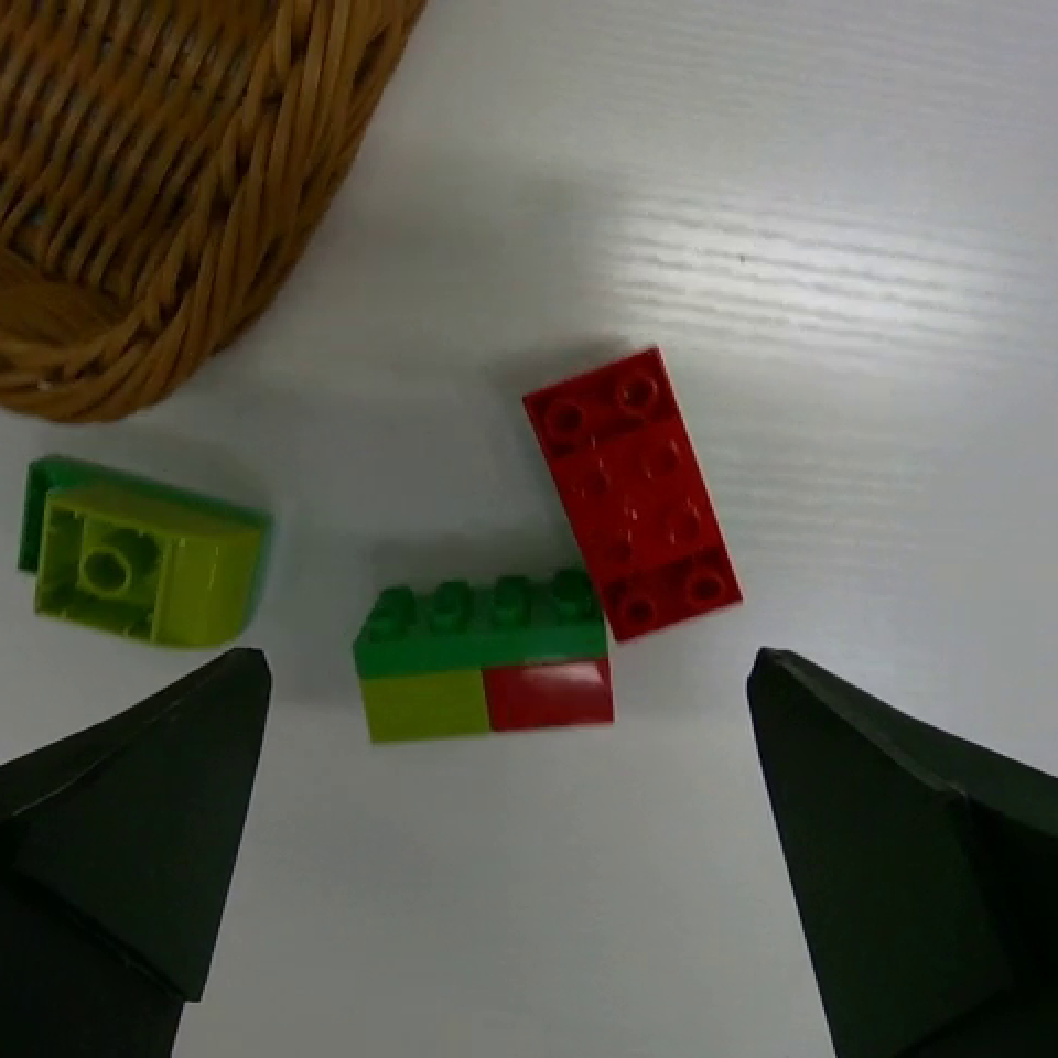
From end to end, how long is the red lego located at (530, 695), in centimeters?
3.1 centimeters

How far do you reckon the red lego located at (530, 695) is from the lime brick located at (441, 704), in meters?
0.022 meters

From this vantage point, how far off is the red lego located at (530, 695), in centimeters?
21.7 centimeters

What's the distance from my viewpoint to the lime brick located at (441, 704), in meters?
0.219 meters

